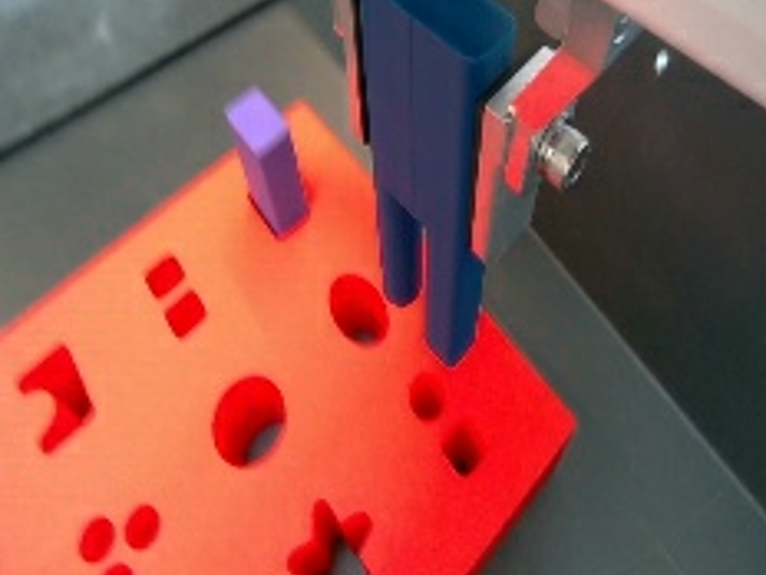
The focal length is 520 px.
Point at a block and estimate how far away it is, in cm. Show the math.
Location: (262, 133)
Opposite edges: (246, 167), (294, 154)
Size in pixels = √((294 − 246)² + (167 − 154)²) = 50 px
Physical size ≈ 2.6 cm
Distance from the camera = focal length × physical size ÷ size in pixels = 520 × 2.6 ÷ 50 = 27.0 cm
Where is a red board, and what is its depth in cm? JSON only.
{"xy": [143, 507], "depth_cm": 23.6}
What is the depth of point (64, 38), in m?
0.404
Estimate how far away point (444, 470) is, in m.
0.239
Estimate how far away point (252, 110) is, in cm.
26.9
